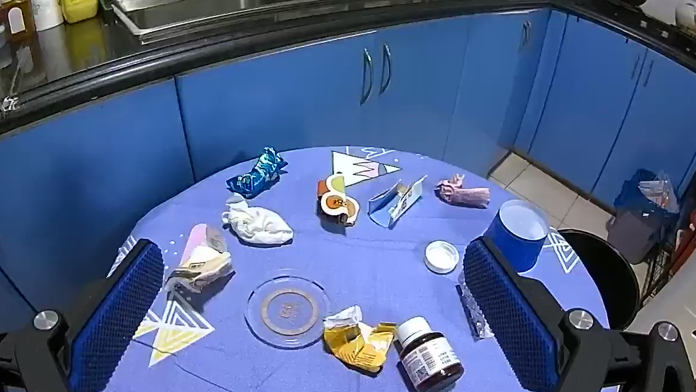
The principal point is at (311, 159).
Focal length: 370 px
Output the position of the white tissue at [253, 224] relative to the camera: x, y, z in centimeters, axes x right, y down, z forward.
Answer:
(-6.7, 9.0, 40.3)
Taking the camera as the origin, where is the blue foil wrapper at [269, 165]? Express it as x, y, z in centimeters along x right, y down, z forward.
Answer:
(-5.7, 2.8, 48.4)
